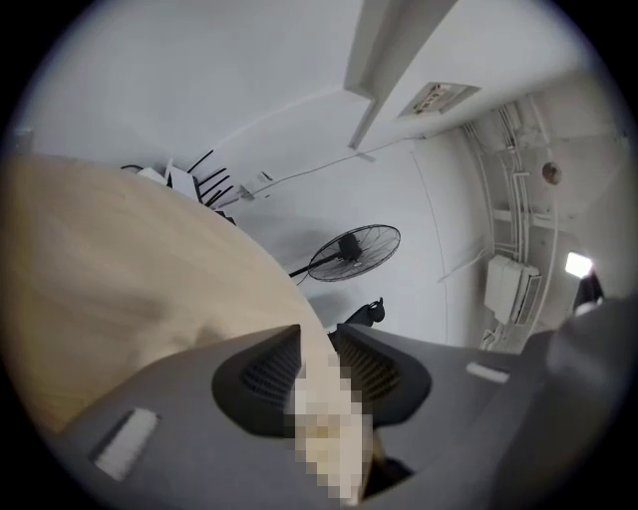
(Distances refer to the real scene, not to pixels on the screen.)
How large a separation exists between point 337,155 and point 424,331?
8.237ft

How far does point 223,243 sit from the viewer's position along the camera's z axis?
24.2 cm

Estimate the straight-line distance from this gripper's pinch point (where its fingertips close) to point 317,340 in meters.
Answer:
0.43

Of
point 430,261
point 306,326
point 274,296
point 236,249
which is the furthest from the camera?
point 430,261

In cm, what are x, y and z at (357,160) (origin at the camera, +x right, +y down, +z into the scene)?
(32.5, -85.6, 123.9)

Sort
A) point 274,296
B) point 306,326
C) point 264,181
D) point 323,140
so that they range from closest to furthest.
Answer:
point 274,296 → point 306,326 → point 323,140 → point 264,181

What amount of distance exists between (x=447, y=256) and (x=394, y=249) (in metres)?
1.02

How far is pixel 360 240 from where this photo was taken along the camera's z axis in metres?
1.13

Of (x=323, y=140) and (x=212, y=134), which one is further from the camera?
(x=323, y=140)

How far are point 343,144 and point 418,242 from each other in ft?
4.10

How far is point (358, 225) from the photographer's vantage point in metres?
1.42

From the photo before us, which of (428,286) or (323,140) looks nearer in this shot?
(323,140)

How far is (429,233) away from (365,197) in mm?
857

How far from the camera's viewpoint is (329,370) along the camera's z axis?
1.383ft

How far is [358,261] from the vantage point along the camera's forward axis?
3.973ft

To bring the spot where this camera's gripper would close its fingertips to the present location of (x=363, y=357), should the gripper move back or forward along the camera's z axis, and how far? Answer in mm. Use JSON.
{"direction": "back", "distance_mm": 37}

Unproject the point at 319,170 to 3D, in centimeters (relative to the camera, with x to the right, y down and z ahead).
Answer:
(-2.4, -74.3, 124.8)

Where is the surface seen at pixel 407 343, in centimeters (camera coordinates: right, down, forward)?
(4.2, 4.5, 6.2)

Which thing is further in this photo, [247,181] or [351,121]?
[247,181]

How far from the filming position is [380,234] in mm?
1027

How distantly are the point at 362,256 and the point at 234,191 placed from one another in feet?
3.70

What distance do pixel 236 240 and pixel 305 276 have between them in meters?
1.26

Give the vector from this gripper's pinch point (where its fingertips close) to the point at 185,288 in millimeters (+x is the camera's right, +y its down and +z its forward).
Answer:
(-167, -12, 28)

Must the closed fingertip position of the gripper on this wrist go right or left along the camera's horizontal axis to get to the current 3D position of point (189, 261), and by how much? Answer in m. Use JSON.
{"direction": "left", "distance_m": 0.180}

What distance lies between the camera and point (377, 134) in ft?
3.02

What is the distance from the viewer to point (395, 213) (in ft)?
4.60

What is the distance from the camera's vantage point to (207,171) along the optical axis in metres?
0.61
